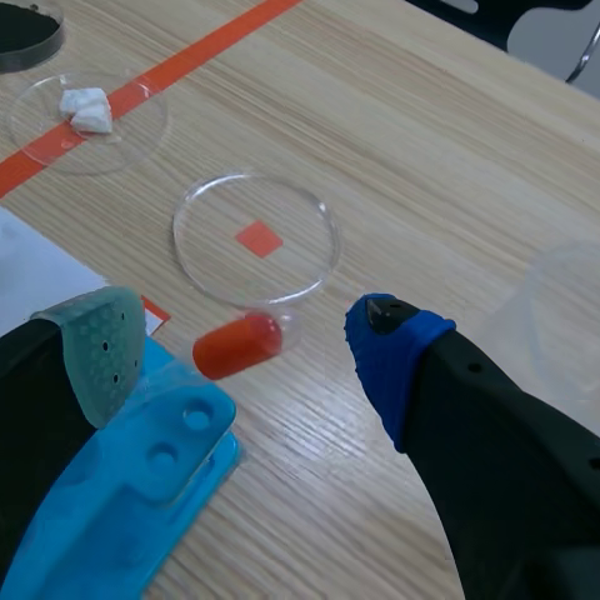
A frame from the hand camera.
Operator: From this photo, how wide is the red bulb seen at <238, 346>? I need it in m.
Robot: 0.012 meters
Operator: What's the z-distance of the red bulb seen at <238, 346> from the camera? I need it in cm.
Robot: 11.8 centimeters
